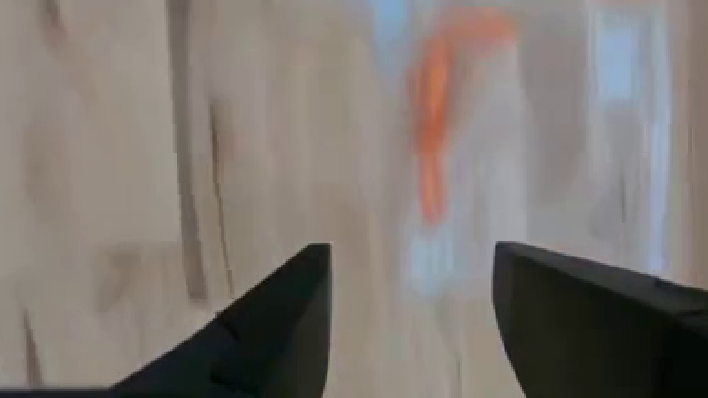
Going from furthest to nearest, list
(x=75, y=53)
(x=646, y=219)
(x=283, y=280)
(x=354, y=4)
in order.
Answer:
(x=646, y=219) > (x=354, y=4) > (x=75, y=53) > (x=283, y=280)

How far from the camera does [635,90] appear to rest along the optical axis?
1.065 ft

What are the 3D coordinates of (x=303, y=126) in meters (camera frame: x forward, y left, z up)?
(0.287, 0.024, 0.035)

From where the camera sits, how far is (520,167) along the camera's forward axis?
1.023 feet

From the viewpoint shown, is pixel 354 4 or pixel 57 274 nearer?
pixel 57 274

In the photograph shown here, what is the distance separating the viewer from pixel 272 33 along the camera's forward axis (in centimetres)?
28.2

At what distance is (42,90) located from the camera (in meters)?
0.26

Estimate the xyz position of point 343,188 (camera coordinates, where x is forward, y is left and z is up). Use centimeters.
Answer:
(29.3, 0.5, 0.5)

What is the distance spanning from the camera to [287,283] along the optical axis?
0.288 feet

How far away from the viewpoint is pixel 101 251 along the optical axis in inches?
10.63

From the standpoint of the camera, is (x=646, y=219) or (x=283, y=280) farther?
(x=646, y=219)

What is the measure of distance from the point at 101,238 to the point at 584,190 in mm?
246

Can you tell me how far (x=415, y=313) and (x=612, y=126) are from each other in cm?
14.9

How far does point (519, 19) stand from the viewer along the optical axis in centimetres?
30.9

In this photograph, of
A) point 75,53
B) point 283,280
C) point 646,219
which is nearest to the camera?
point 283,280

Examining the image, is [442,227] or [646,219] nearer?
[442,227]

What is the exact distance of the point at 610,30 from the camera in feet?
1.05

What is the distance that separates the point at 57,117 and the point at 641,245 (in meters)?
0.31

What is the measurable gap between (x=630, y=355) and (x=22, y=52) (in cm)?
27.4

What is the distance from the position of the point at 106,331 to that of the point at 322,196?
11.6 centimetres

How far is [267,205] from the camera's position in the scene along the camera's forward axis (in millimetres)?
285

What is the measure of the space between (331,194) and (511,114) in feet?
0.34

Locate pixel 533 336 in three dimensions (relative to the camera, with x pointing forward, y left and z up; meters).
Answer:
(0.092, -0.028, -0.021)
